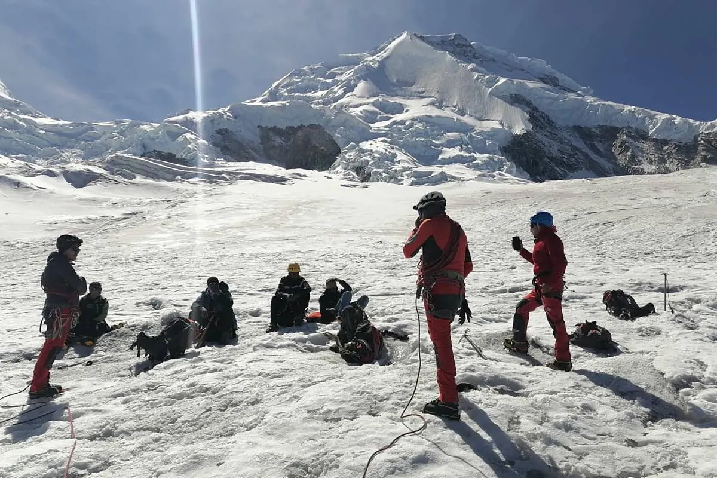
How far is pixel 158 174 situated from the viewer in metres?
58.8

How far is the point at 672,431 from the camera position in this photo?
12.3 feet

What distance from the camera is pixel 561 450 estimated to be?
348 cm

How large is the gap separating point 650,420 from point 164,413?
16.3 feet

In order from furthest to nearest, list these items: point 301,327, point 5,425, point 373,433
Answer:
point 301,327
point 5,425
point 373,433

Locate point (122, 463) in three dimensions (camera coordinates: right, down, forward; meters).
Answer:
(-2.07, 1.98, 3.51)

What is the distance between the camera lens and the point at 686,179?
28.5 m

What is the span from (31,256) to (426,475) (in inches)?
946

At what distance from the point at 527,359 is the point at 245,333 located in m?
4.79

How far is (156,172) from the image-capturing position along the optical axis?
5922cm

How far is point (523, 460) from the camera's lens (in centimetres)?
337

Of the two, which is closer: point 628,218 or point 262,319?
point 262,319

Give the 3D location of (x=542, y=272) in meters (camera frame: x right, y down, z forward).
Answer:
(2.39, 0.43, 5.17)

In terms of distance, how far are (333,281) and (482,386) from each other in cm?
412

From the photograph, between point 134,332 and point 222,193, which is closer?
point 134,332

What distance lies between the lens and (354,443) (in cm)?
350

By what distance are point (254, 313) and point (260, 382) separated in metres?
3.95

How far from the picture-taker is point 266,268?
1430cm

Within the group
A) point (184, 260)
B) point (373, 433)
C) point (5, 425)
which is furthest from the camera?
point (184, 260)

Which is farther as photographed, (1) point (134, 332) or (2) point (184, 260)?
(2) point (184, 260)

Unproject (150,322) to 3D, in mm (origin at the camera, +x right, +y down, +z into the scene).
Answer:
(-4075, 1636, 7828)

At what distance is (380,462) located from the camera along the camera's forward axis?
325 cm

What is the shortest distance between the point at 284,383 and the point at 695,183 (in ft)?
106
